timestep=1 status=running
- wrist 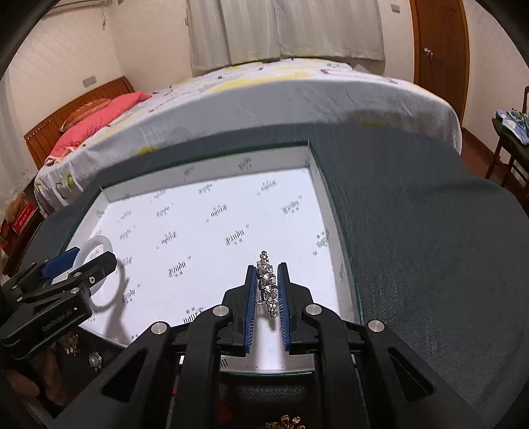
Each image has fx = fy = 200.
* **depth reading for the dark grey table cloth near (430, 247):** 132 millimetres
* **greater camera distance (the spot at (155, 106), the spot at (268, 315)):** the spot at (155, 106)
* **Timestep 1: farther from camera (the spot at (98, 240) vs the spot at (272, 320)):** the spot at (98, 240)
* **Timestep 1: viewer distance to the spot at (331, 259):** 144 millimetres
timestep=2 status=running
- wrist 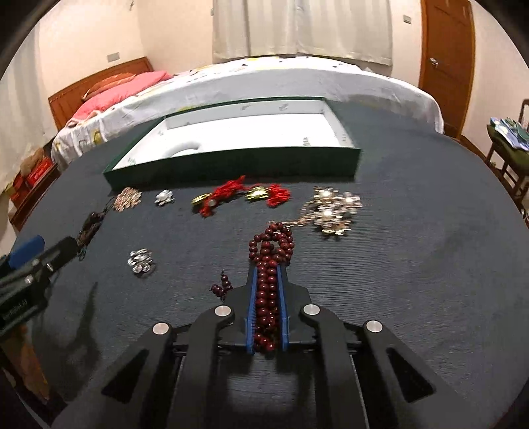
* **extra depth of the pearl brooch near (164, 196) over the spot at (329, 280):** 69 millimetres
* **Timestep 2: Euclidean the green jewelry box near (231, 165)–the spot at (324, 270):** 134 millimetres
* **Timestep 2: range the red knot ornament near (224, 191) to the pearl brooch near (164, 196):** 73 millimetres
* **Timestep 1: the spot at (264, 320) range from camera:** 122 millimetres
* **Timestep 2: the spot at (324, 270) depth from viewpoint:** 134 millimetres
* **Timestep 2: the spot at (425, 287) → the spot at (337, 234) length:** 84 millimetres
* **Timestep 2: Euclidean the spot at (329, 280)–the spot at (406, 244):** 77 millimetres
